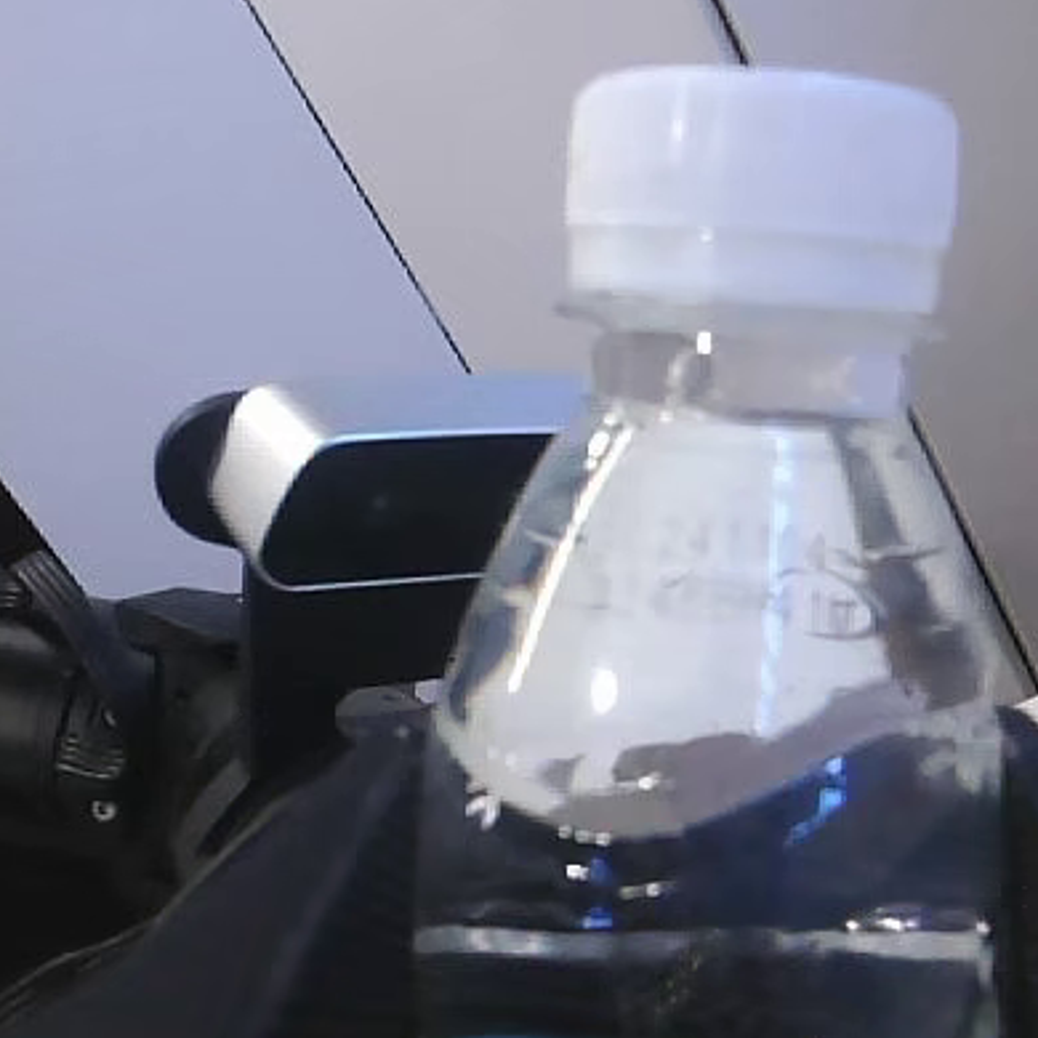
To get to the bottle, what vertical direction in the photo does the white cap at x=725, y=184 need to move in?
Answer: down
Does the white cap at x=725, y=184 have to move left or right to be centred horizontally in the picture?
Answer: left
